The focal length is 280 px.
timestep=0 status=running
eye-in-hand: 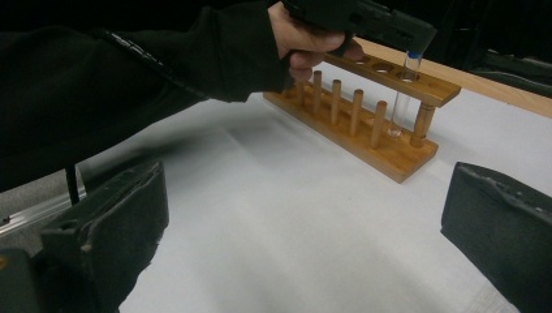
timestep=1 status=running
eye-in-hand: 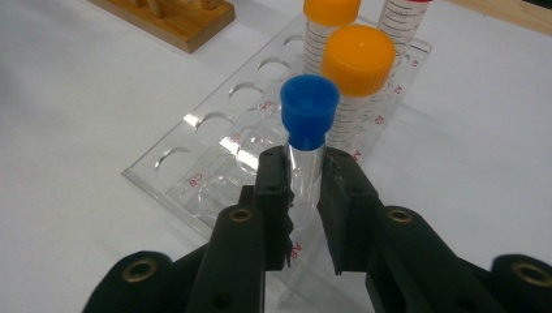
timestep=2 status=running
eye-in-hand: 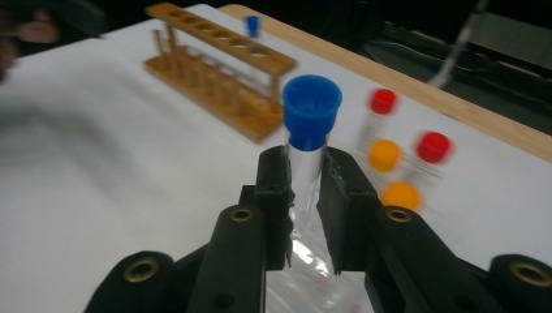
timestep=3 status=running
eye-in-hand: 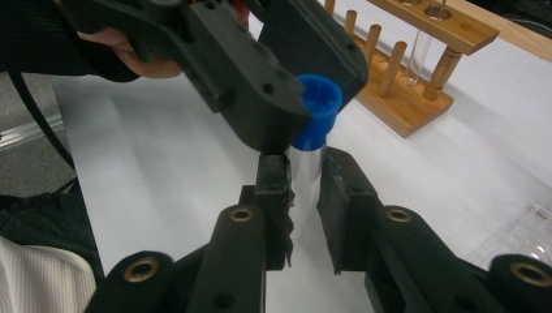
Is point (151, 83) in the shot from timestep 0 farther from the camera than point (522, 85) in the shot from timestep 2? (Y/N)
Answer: N.
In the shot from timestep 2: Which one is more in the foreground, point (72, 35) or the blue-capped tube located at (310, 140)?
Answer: The blue-capped tube located at (310, 140).
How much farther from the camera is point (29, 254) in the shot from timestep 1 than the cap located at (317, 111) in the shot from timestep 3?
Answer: 9.7 cm.
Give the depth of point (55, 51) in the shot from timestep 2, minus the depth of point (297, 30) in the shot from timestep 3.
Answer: 36.9 cm.
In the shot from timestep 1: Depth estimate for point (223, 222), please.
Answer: 6.9 cm.
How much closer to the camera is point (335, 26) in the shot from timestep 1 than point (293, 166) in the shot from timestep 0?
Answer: 21.5 cm.
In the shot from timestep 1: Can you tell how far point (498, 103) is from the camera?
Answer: 23.2 cm.
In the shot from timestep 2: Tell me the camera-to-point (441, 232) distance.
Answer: 27.6 cm.
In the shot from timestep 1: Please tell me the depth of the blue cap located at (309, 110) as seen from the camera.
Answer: 6.2 cm.
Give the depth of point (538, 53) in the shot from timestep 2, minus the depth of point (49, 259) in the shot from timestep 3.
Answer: 107.5 cm.
